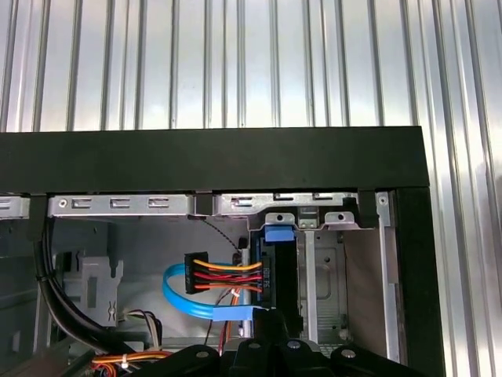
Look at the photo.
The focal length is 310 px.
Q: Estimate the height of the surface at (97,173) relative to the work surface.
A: approximately 17.5 centimeters
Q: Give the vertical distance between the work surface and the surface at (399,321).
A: approximately 17.0 centimeters
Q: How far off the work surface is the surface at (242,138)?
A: approximately 17.5 centimeters
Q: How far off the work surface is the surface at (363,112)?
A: approximately 0.0 centimeters
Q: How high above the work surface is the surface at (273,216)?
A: approximately 16.1 centimeters
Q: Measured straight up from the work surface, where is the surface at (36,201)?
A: approximately 17.0 centimeters
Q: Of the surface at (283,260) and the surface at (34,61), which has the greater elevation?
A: the surface at (283,260)
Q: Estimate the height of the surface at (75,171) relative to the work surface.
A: approximately 17.5 centimeters
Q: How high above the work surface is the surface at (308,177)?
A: approximately 17.5 centimeters
